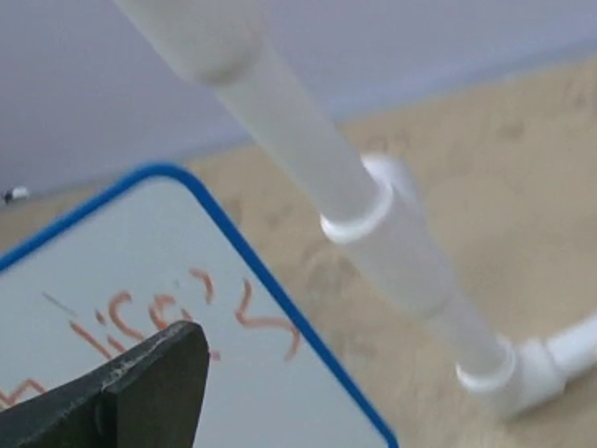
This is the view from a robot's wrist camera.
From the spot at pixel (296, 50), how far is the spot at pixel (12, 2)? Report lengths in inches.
11.2 inches.
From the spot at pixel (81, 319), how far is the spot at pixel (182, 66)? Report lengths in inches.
6.6 inches.
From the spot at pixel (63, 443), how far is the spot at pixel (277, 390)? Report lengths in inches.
10.8 inches.
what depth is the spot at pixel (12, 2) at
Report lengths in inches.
29.1 inches.
